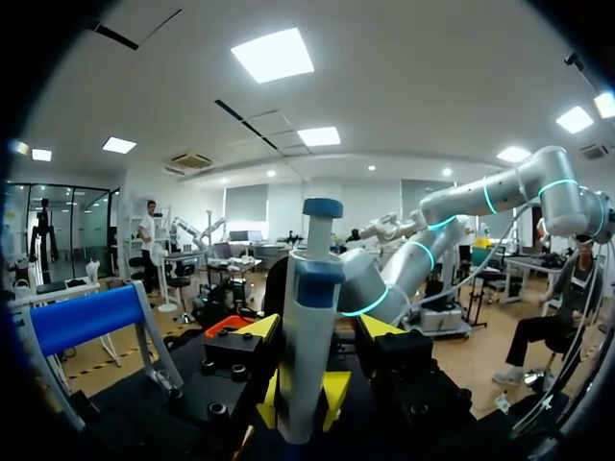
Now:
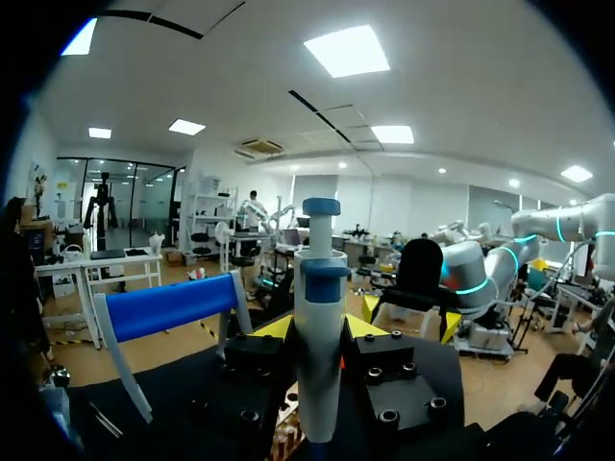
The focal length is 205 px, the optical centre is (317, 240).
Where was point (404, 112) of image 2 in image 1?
[328, 114]
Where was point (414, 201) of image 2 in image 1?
[346, 201]
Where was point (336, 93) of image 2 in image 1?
[261, 100]
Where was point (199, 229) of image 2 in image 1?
[135, 253]
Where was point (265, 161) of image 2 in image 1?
[195, 176]
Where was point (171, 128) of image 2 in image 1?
[105, 147]
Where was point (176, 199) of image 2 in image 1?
[112, 224]
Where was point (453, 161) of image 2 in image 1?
[381, 158]
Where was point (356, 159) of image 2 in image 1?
[284, 166]
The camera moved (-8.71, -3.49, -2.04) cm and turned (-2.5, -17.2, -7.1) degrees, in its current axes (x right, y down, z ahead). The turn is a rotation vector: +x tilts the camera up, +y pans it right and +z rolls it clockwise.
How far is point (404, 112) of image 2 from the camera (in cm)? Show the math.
Match in image 1: (328, 114)
Lens distortion: too large to triangulate
Depth by eye ≈ 204.6 cm
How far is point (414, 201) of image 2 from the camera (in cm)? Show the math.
Match in image 1: (346, 201)
Lens distortion: too large to triangulate
Depth by eye ≈ 469.4 cm
